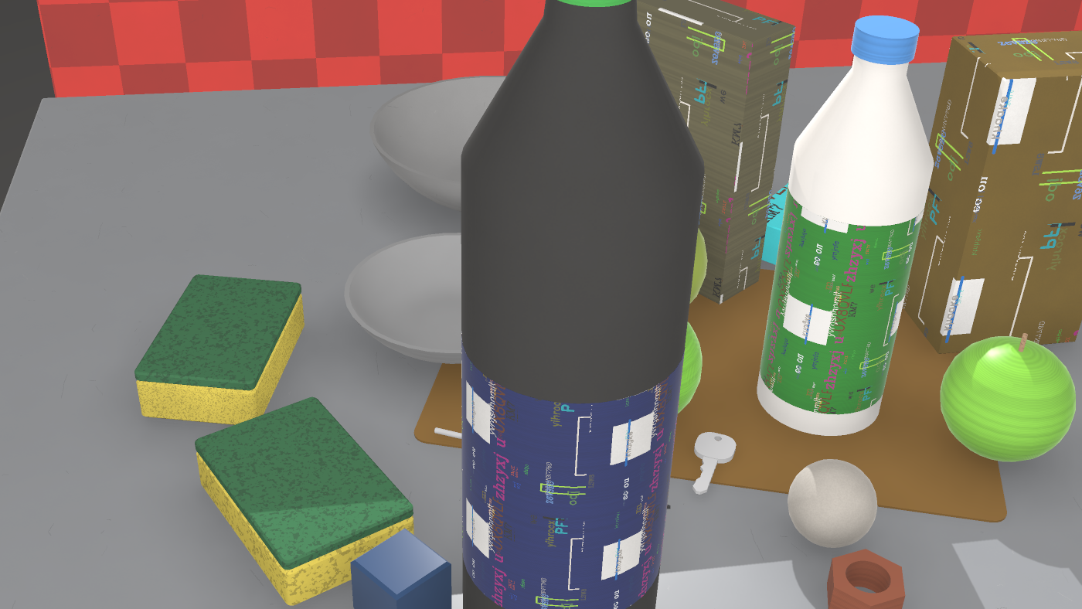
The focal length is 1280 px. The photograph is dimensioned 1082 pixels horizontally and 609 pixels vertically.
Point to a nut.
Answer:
(867, 576)

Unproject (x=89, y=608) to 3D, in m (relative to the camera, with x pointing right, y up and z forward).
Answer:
(-0.206, -0.139, 0.584)

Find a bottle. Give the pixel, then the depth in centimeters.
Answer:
(848, 241), 63.6 centimeters

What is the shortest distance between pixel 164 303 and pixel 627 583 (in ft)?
1.292

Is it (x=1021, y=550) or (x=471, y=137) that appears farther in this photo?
(x=1021, y=550)

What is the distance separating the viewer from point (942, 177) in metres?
0.748

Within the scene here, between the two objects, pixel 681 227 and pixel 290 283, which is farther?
pixel 290 283

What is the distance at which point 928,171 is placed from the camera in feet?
2.068

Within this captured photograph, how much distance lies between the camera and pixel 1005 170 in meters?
0.705

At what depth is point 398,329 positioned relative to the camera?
0.769m

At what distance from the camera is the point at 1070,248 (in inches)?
29.32

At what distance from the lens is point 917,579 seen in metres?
0.615

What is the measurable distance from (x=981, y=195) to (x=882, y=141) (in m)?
0.127

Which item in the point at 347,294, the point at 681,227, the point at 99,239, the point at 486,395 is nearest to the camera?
the point at 681,227

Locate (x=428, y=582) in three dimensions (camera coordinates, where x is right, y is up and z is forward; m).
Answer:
(-0.050, -0.122, 0.565)

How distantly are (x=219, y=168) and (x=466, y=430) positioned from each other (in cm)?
50.3

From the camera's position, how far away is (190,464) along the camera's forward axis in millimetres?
669

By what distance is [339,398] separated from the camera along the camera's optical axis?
720 mm

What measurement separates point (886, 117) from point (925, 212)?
17.5cm
